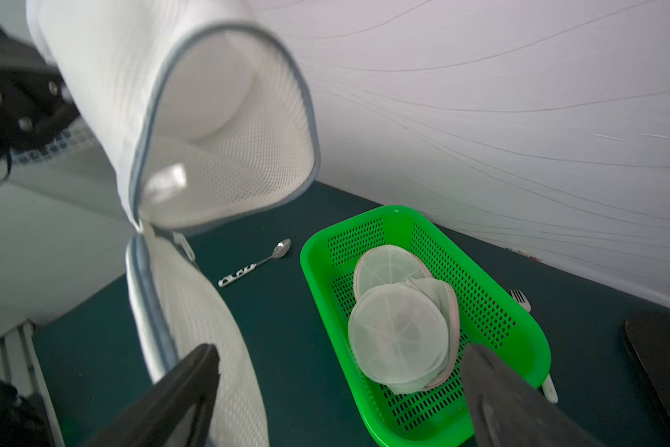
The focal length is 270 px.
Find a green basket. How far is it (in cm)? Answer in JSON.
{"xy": [421, 423], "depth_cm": 38.7}
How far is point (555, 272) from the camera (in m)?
0.547
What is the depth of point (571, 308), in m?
0.492
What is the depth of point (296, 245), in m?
0.690
